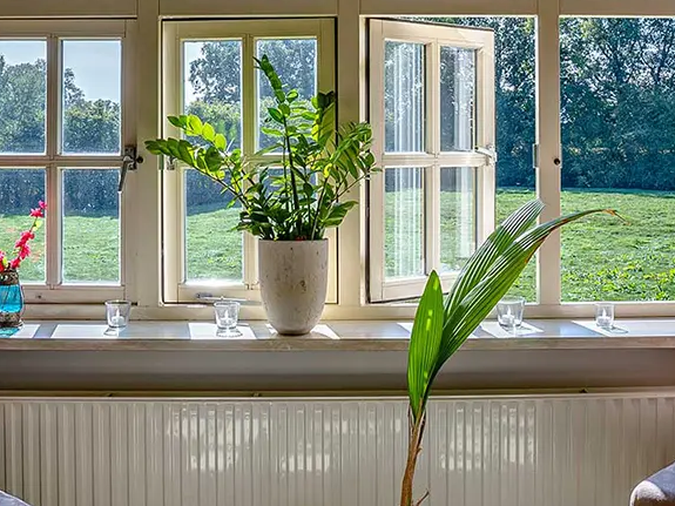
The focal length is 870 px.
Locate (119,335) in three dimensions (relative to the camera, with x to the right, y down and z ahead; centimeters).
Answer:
(-63, 23, 255)

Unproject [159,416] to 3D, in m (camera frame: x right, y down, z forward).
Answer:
(-0.50, 0.45, 2.49)

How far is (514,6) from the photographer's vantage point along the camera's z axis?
2.70 m

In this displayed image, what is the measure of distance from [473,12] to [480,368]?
1.10 metres

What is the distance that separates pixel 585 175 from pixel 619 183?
0.37ft

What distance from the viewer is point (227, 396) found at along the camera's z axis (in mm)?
2496

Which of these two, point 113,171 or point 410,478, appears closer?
point 410,478

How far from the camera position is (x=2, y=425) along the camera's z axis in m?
2.51

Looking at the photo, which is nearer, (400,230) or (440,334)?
(440,334)

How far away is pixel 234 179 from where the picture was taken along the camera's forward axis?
2463 mm

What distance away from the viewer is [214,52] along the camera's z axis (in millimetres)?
2725

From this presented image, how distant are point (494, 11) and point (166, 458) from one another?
1671mm

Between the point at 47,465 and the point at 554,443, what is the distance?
4.70 feet

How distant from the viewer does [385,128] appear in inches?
107

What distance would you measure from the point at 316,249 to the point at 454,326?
1.76 ft

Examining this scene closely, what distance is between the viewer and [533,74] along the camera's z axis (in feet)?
9.07

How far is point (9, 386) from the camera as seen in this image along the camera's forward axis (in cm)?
262

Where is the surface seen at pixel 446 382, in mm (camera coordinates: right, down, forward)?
(328, 377, 2635)

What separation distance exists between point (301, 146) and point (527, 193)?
0.83m

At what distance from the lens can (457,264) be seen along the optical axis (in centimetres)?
285

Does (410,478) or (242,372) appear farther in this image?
(242,372)
